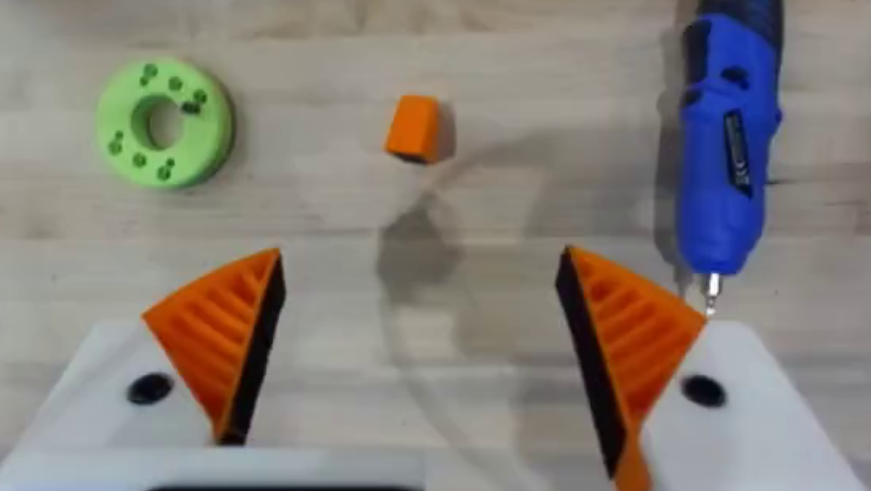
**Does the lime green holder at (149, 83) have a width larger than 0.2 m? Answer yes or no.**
no

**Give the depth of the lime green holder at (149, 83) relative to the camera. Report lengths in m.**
about 0.384 m

